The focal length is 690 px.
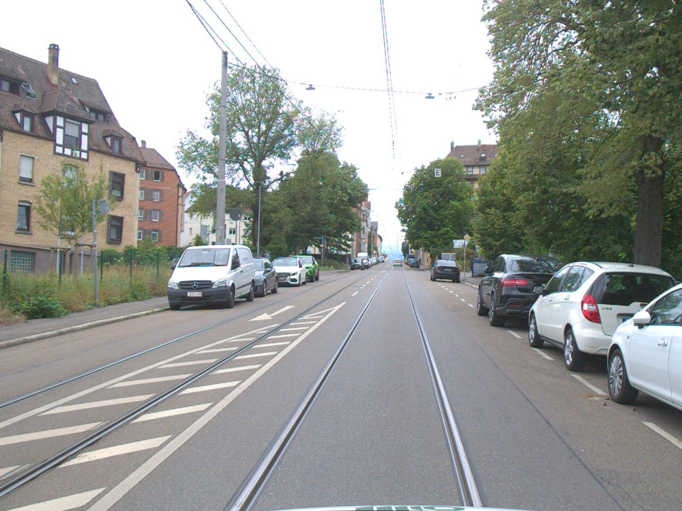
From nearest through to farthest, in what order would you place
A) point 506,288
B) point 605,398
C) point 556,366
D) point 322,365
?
point 605,398 < point 322,365 < point 556,366 < point 506,288

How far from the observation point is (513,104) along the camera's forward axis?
17545 millimetres

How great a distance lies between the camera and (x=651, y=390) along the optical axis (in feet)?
23.3

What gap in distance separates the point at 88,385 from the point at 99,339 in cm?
511

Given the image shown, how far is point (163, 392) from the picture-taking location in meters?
7.82

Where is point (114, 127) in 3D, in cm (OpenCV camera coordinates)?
(-1818, -986, 5630)

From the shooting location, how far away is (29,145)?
47.4 meters

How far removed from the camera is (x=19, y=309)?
54.0 feet

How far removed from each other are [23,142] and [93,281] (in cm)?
3100

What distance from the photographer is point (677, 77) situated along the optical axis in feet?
40.1

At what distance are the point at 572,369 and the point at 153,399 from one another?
6070 mm

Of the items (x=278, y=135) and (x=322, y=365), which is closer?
(x=322, y=365)

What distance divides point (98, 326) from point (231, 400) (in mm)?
9480

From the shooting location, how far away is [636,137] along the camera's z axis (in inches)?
718

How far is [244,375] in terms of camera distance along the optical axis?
8.80 metres

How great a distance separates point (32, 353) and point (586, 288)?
28.9 ft

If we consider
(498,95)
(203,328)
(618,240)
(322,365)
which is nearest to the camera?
(322,365)

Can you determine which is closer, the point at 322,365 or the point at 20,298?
the point at 322,365

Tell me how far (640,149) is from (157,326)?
12853 millimetres

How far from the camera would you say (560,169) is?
30230 mm

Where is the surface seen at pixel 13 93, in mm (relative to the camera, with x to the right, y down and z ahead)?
(-22760, -10763, 48935)

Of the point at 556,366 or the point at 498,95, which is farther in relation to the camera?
the point at 498,95

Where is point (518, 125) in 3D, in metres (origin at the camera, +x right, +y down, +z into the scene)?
(4.54, -3.18, 17.40)
